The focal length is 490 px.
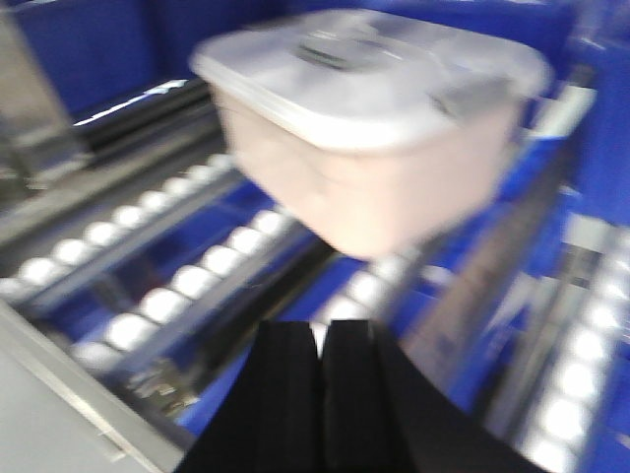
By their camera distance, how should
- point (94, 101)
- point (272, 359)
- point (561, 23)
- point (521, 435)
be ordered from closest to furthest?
1. point (272, 359)
2. point (521, 435)
3. point (561, 23)
4. point (94, 101)

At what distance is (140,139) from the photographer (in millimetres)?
701

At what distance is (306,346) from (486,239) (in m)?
0.36

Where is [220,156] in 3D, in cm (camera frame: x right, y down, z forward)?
(-12.6, -8.7, 66.9)

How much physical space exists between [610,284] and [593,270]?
1.7 centimetres

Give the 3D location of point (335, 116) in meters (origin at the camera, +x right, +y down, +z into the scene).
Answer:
(0.015, -0.073, 0.350)

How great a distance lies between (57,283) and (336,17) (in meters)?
0.41

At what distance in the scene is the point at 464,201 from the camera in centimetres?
44.1

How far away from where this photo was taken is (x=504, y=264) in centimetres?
41.5

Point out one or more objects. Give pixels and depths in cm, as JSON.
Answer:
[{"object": "rollers", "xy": [188, 286], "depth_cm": 46.0}, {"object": "white bin", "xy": [369, 138], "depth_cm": 33.1}]

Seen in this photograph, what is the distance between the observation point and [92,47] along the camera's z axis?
0.72 metres

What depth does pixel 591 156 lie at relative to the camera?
42.0cm

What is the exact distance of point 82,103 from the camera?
71.4 cm

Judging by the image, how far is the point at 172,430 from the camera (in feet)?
1.09

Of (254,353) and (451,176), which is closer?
(254,353)

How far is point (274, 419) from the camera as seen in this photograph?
8.2 cm

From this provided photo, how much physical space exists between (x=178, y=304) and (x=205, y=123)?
1.168 feet

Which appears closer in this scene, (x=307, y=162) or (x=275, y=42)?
(x=307, y=162)
